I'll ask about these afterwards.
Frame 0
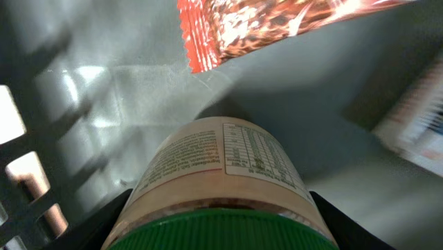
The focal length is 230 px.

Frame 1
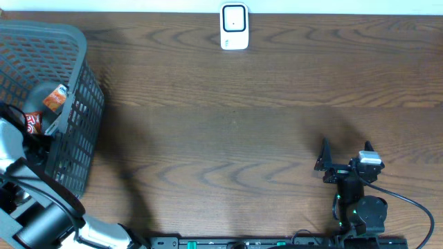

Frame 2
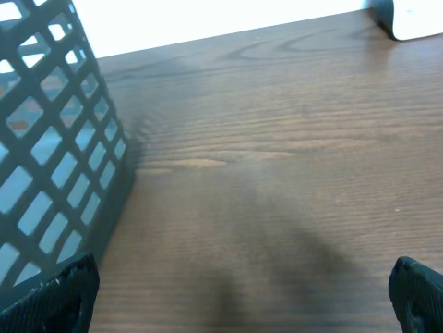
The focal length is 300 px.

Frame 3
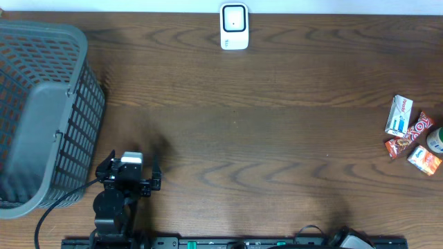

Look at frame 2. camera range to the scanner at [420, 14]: 39.4cm
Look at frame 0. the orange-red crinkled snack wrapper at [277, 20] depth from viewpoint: 8.2cm
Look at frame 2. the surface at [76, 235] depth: 22.9cm
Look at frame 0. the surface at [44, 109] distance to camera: 11.9cm
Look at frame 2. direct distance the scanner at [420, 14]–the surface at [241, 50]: 26.4cm
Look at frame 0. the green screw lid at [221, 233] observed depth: 4.9cm
